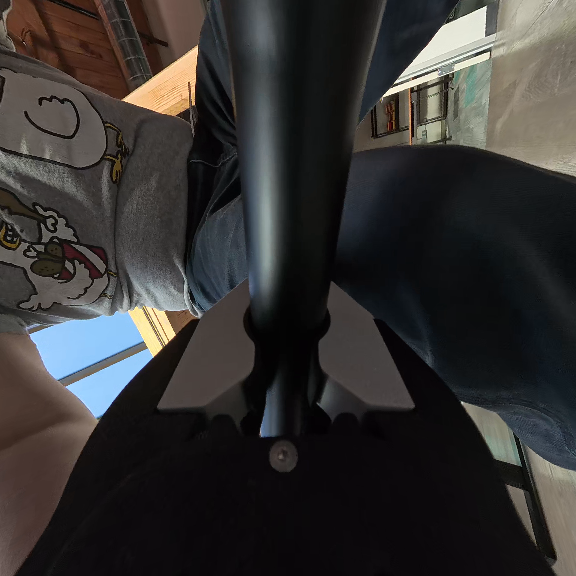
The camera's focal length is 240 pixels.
Tell me how far into the scene point 535,94 sits, measured from the camera. Answer: 1062 mm
Tell me how far into the scene point 537,427 sits, measured from the camera. Answer: 131 mm
Tell me how far into the scene point 19,201 sits, measured from the camera. Answer: 265 mm
Tell me how far into the scene point 528,113 sits, measured from the camera. Answer: 1140 mm
Tell me how far into the scene point 415,136 sits, measured from the camera. Answer: 3666 mm
